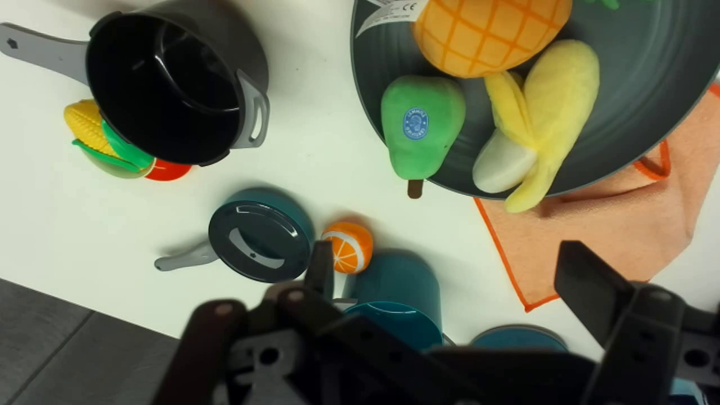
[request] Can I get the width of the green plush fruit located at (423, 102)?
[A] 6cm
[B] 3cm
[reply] A
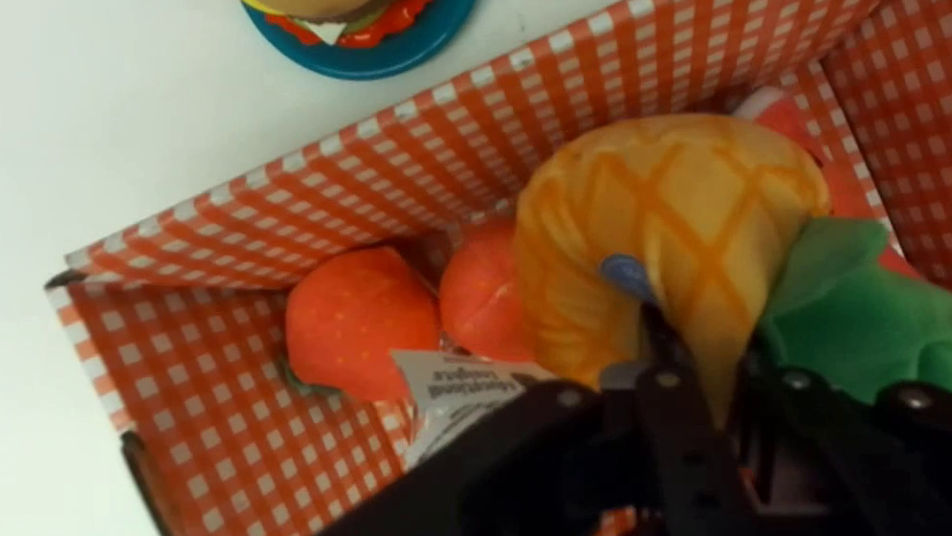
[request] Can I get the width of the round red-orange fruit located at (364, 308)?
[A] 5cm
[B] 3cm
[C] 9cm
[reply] A
